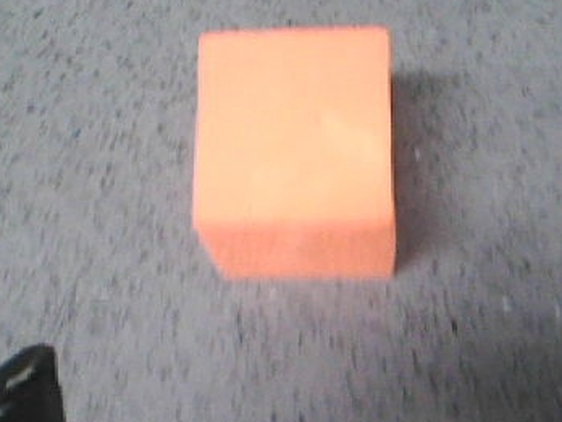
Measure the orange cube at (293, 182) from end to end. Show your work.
True span ≈ 8.3 cm
Endpoints: (293, 29), (293, 277)
Span in pixels = 277 − 29 = 248 px
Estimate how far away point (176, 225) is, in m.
0.290
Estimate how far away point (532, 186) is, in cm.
28.9
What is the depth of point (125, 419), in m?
0.264
